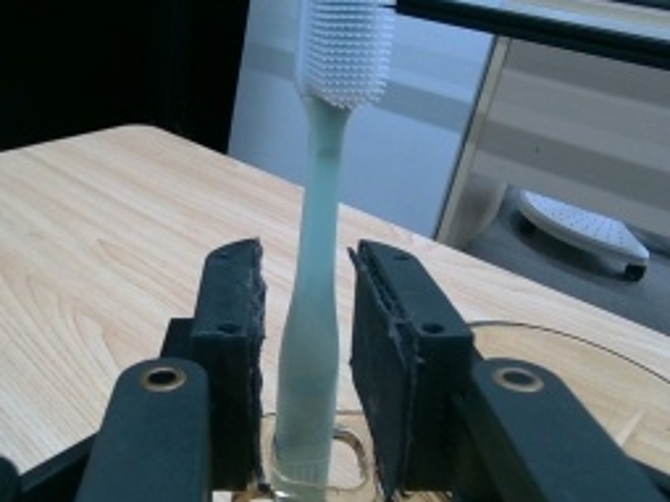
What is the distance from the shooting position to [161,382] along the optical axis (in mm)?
68

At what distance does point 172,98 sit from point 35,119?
1.156ft

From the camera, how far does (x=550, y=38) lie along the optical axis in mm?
1016

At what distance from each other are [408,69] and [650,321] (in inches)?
37.27

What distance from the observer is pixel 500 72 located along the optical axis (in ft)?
4.561

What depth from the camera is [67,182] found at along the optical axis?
40.3 centimetres

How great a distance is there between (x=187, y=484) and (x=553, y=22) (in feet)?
3.611

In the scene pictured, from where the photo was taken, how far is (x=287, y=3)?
1550 mm

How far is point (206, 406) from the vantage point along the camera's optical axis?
65 mm

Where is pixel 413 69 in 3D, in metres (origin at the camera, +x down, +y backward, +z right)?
(-0.448, -1.449, 0.189)

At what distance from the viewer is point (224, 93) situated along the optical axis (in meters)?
1.655

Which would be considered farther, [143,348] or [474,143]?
[474,143]

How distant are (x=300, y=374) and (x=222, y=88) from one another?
5.428ft

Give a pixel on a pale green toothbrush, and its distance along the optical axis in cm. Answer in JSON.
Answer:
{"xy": [321, 282], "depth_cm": 9.7}

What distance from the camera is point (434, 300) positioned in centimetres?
8.5

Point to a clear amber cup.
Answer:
(608, 398)

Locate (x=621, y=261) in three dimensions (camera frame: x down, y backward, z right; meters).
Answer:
(0.033, -1.882, 0.869)

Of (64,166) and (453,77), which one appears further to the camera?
(453,77)

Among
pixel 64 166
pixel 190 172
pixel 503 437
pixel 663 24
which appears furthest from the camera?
pixel 663 24
